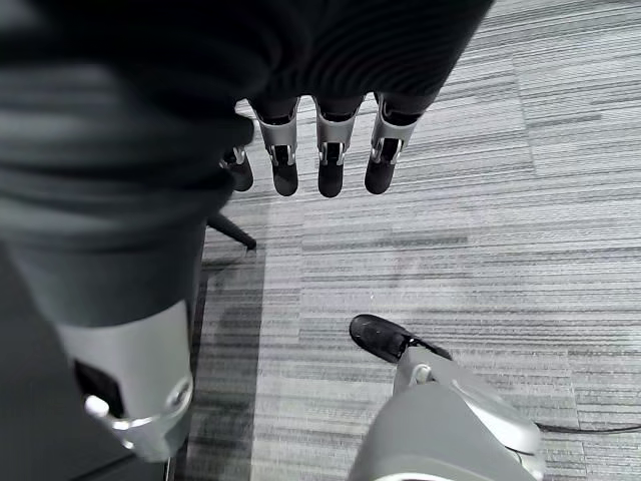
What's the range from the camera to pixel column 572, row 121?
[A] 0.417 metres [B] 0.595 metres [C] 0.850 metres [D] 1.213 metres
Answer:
[B] 0.595 metres
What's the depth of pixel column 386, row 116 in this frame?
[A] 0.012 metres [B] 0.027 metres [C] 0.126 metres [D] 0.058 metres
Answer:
[C] 0.126 metres
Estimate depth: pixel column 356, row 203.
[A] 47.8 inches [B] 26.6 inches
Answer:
[B] 26.6 inches
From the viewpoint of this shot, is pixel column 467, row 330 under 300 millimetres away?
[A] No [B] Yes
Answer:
[A] No
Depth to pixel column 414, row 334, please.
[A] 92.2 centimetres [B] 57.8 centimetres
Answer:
[B] 57.8 centimetres
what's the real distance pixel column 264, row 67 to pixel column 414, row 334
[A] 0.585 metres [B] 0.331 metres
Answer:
[A] 0.585 metres
